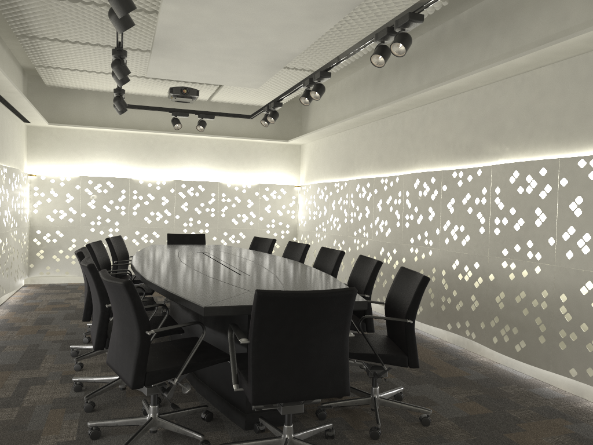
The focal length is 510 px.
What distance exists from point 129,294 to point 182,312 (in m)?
1.27

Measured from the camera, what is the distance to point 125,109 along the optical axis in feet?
15.5

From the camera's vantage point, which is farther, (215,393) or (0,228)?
(0,228)

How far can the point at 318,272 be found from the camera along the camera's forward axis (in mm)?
3316

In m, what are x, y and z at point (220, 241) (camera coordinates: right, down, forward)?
(-1.07, 0.27, 7.25)

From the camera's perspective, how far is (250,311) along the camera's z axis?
2.13 m

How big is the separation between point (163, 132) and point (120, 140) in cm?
59

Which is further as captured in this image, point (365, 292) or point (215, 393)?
point (365, 292)

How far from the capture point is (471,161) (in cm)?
399

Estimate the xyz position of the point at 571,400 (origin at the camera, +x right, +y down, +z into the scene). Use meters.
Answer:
(1.59, 1.02, 2.96)

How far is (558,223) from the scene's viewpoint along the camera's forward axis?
3100mm

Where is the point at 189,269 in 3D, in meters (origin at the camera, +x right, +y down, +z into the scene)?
(-0.68, 0.30, 3.25)

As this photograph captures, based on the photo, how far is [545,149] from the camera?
3.29 metres

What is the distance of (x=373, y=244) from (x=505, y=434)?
9.74ft

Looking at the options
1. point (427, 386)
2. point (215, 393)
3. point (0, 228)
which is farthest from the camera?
point (0, 228)

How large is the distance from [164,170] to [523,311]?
5130 mm

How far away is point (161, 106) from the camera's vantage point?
7.07m

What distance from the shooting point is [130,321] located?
2124mm

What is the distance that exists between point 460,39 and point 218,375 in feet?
10.5

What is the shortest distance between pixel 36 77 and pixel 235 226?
10.4 feet

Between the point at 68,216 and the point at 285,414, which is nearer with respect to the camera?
the point at 285,414

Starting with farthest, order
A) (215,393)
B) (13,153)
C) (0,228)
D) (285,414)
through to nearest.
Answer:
(13,153) → (0,228) → (215,393) → (285,414)

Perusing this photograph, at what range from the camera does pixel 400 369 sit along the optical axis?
3.45 meters
